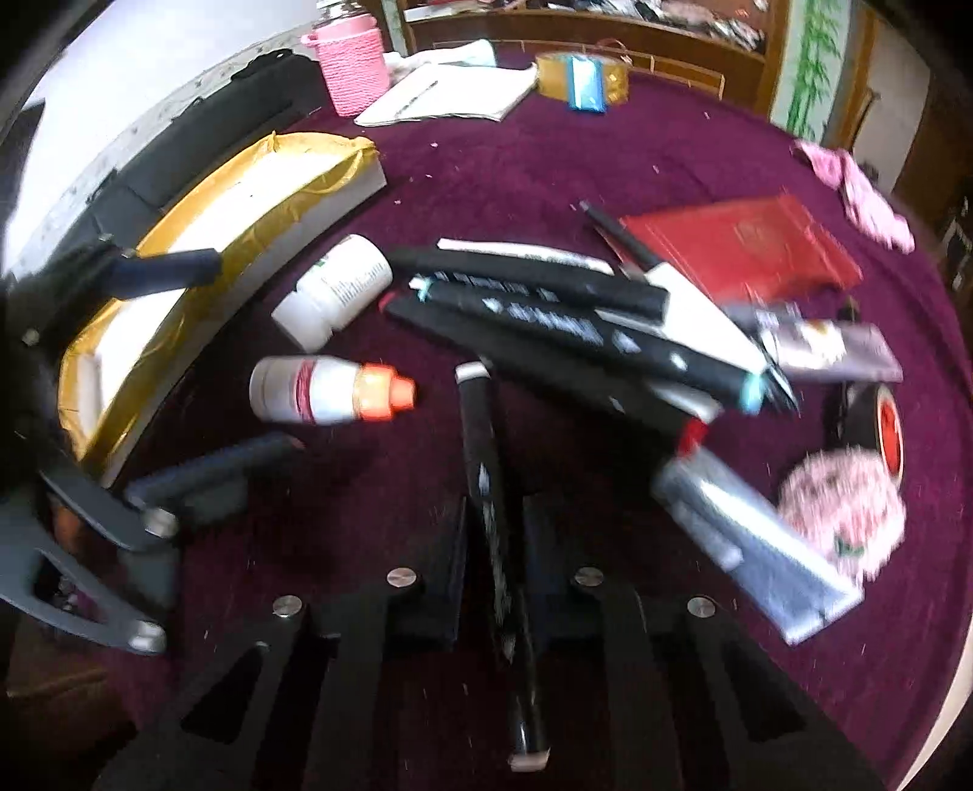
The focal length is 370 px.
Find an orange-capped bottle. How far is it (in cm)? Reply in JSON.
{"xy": [329, 390], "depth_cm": 14.9}
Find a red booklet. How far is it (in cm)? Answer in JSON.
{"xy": [742, 244], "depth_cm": 16.6}
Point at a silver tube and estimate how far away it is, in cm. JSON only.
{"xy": [754, 548], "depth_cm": 10.2}
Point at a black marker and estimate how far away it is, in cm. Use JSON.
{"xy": [481, 426], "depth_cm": 14.5}
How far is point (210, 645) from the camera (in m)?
0.120
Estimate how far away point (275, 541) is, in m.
0.144
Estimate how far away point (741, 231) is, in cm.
17.1
